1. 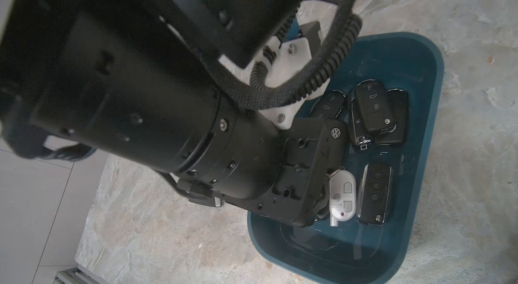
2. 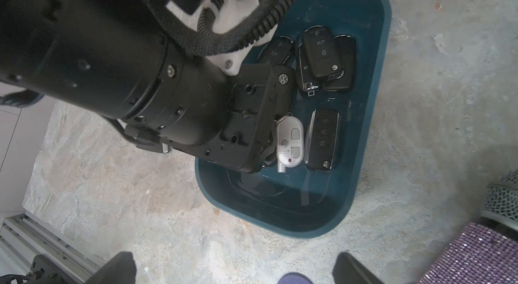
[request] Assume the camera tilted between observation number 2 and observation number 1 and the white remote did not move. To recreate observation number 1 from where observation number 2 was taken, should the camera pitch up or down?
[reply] Up.
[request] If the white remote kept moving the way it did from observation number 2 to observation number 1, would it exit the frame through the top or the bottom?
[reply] The bottom.
